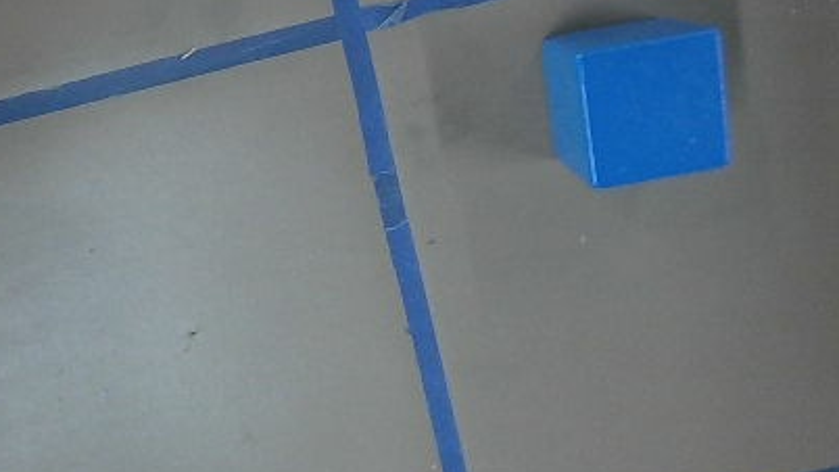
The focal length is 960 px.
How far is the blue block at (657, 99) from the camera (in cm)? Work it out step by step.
True size ≈ 6.4 cm
Edge pixels: (549, 113), (725, 91)
Size in the image = √((725 - 549)² + (113 - 91)²) = 177 px
Depth = focal length × true size / size in the image = 960 × 6.4 / 177 = 34.7 cm
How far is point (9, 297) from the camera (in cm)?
40.6
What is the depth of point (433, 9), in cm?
37.6
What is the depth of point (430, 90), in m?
0.383
